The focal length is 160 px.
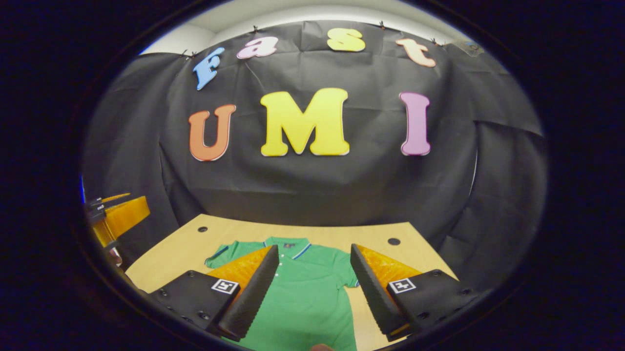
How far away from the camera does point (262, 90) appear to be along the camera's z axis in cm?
55.1

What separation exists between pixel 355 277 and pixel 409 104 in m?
0.765

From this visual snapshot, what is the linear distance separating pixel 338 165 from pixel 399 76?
0.584 meters

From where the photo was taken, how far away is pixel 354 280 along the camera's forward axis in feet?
1.135

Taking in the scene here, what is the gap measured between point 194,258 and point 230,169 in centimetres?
45.6

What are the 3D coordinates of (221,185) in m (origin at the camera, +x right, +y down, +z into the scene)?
(-0.429, 0.031, 0.642)

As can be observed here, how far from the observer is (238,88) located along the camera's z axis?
1.798ft

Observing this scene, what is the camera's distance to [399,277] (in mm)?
70

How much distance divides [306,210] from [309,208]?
1.7cm

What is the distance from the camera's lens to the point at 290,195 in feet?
2.078

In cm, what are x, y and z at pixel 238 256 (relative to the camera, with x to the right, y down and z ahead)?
(-25.4, 29.6, 42.9)

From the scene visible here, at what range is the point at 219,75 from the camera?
1.739 feet

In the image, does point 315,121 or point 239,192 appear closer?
point 315,121

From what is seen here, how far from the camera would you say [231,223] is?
2.159 ft

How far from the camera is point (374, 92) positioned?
0.523 m

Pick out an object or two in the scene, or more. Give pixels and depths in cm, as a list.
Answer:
- shirt [305,292]: 30.3 cm

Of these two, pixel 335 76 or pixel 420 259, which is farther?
pixel 335 76

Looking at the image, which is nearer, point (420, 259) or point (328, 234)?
point (420, 259)
